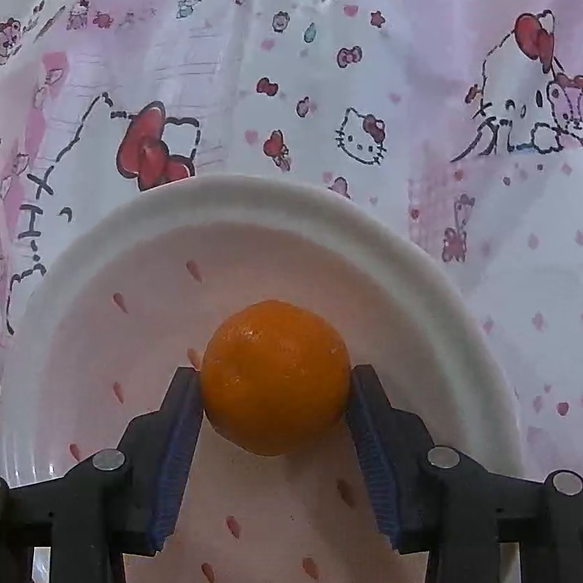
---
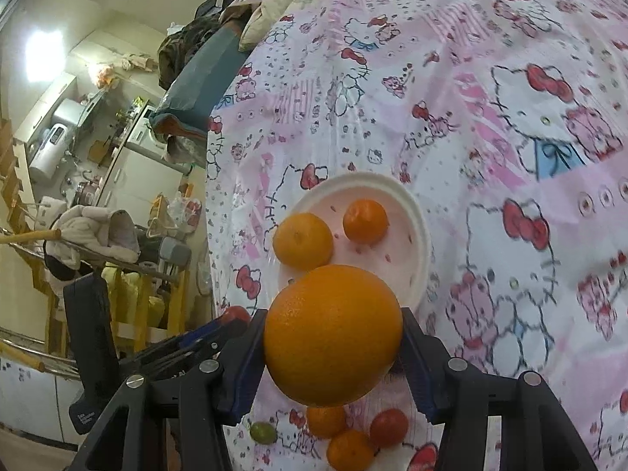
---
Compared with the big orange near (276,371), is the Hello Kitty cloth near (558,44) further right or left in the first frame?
right
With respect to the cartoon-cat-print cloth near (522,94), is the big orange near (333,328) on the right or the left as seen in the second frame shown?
left
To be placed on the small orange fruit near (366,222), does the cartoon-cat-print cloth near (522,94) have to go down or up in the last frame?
down
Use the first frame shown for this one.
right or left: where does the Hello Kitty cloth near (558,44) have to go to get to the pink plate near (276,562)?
left
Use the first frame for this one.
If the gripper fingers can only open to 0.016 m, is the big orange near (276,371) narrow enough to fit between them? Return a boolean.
false
